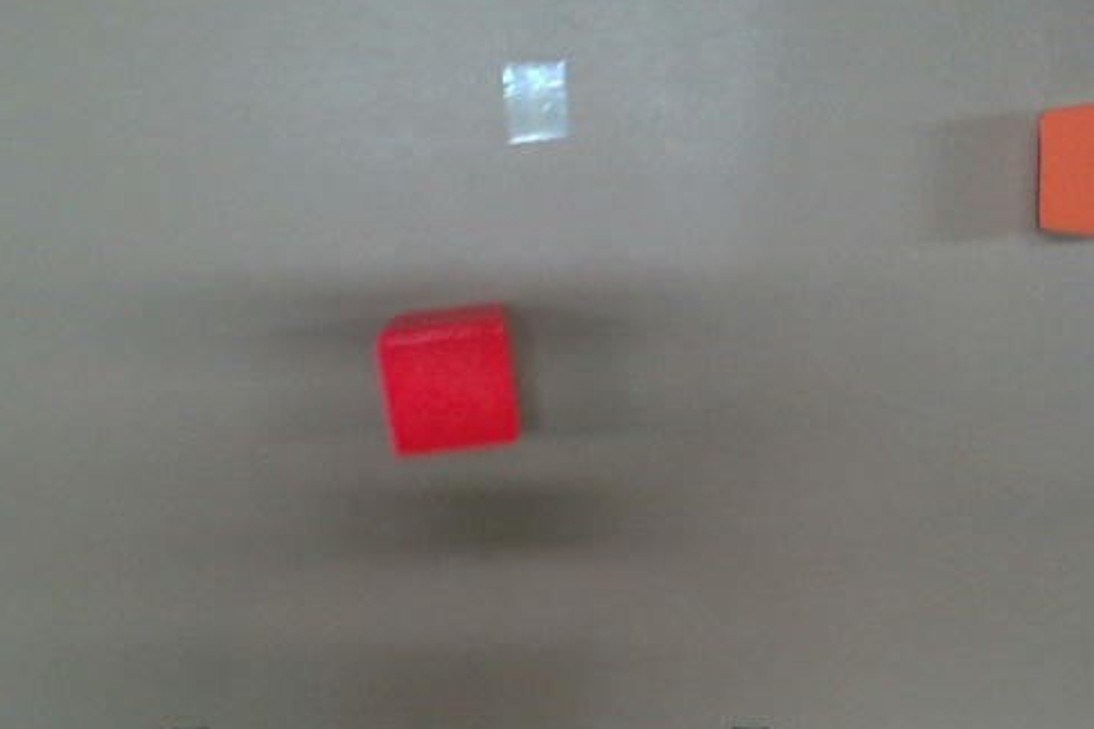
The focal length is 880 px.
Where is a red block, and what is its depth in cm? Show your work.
Location: (447, 384)
Edges: (439, 312), (456, 448)
Size in pixels = √((456 - 439)² + (448 - 312)²) = 137 px
Actual size ≈ 5.4 cm
Distance from the camera = focal length · actual size / size in pixels = 880 · 5.4 / 137 = 34.7 cm
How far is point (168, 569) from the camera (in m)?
0.400
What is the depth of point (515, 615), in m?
0.410
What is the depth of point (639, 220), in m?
0.363
